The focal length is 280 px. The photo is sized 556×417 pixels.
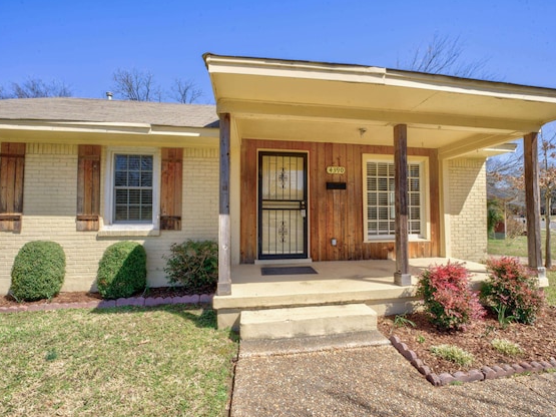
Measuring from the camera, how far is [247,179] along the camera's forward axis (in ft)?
18.7

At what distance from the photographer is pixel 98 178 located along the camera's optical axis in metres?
5.25

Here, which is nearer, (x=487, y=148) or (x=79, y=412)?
(x=79, y=412)

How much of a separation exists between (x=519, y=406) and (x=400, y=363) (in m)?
0.90

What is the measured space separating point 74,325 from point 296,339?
9.72 ft

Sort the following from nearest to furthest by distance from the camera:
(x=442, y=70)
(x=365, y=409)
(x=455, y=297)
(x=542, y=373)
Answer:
(x=365, y=409)
(x=542, y=373)
(x=455, y=297)
(x=442, y=70)

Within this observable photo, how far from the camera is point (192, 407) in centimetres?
219

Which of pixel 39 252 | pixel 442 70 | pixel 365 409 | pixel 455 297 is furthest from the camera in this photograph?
pixel 442 70

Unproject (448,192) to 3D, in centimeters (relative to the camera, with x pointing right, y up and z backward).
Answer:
(395, 36, -628)

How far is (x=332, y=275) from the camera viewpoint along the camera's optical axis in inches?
183

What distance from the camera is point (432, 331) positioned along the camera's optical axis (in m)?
3.36

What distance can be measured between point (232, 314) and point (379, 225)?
401 cm

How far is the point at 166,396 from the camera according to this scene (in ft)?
7.63

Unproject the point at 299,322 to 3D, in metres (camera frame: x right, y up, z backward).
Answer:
(0.25, -1.31, -3.20)

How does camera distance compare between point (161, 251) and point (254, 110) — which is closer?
point (254, 110)

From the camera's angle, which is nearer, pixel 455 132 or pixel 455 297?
pixel 455 297

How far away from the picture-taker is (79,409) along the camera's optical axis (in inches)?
87.1

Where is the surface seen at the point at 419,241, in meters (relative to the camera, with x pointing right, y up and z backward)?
(3.24, -0.74, -6.23)

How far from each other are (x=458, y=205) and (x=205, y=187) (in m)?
5.67

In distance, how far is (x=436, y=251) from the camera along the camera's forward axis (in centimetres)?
632

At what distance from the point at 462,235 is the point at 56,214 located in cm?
835

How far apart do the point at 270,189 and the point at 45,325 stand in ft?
13.3

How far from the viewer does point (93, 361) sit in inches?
114
